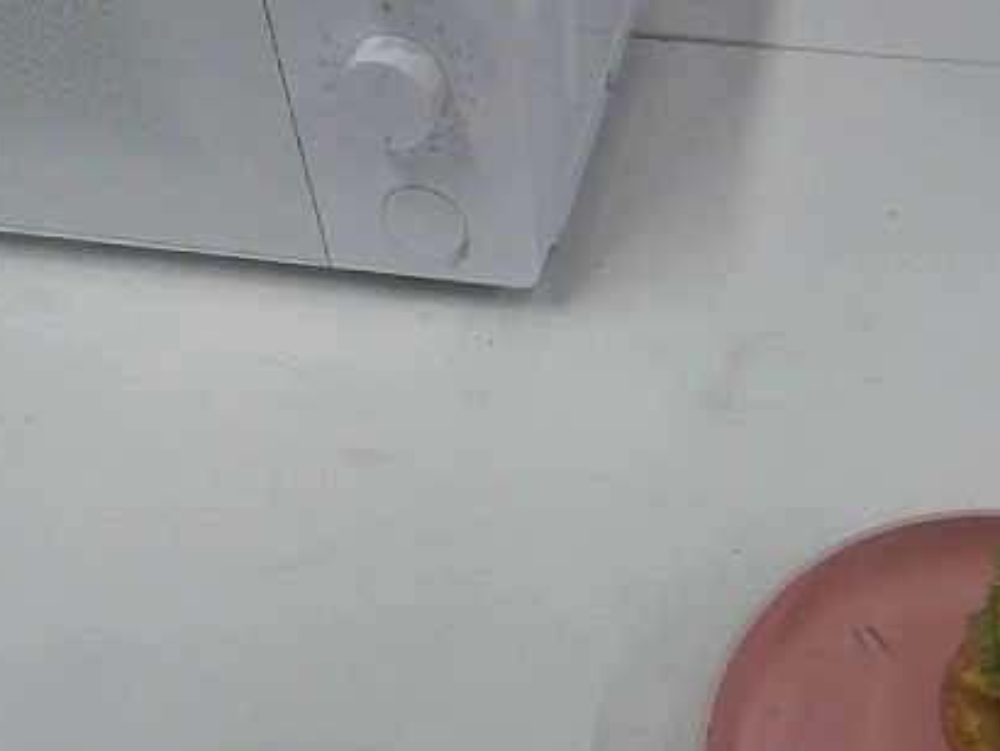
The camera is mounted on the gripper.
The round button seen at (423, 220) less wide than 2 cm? Nope.
